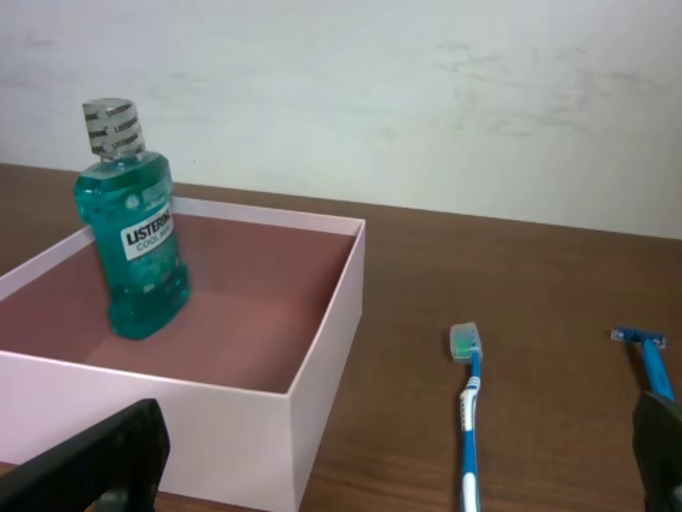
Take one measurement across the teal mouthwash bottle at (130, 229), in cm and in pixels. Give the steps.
Real span ≈ 17.8 cm
Endpoints: (106, 98), (149, 334)
Apparent span = √((149 - 106)² + (334 - 98)²) = 240 px
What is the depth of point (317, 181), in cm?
63.4
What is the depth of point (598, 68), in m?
0.52
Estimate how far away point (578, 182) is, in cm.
58.9
